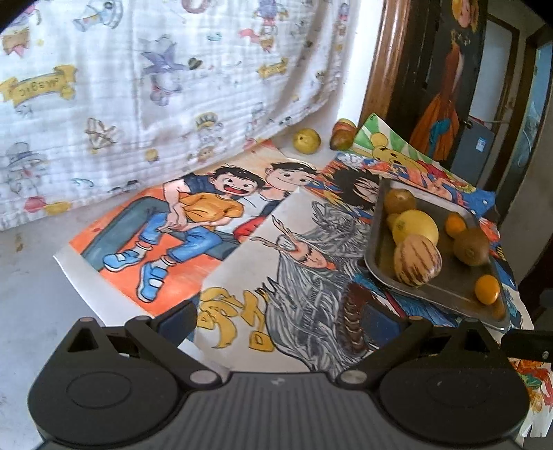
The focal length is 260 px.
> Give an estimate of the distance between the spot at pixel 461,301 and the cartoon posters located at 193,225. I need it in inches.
roughly 12 inches
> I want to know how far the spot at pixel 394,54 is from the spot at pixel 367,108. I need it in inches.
roughly 8 inches
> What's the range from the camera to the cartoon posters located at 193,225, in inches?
roughly 10 inches
